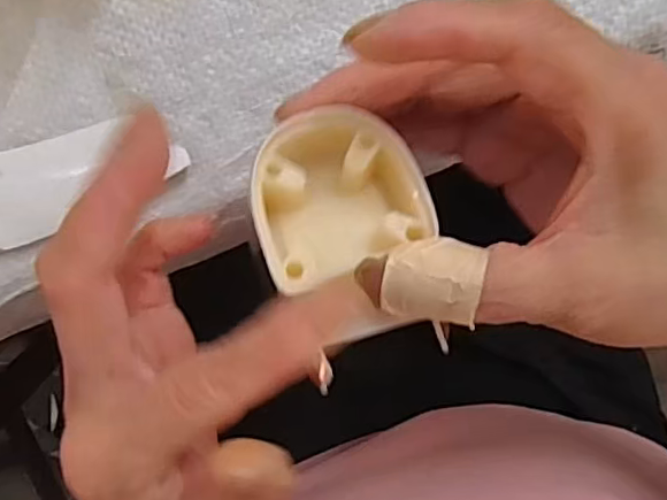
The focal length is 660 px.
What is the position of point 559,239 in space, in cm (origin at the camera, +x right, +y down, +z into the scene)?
(5.5, -0.2, 17.3)

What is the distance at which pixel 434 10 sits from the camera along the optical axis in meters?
0.16

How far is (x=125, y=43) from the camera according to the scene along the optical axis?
0.25 meters

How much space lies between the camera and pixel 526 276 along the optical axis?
17.0 centimetres

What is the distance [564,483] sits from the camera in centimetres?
27.3

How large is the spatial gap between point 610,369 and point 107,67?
291 millimetres

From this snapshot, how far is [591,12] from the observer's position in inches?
10.17

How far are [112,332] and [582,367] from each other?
282 mm

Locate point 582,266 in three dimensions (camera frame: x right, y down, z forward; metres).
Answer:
(0.060, 0.005, 0.171)

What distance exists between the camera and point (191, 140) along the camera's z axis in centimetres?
25.0

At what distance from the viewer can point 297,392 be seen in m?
0.37

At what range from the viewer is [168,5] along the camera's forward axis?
24.6cm

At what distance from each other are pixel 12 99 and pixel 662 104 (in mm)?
216

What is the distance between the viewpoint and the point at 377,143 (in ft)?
0.62

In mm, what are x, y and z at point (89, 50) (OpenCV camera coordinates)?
(-94, -75, 246)
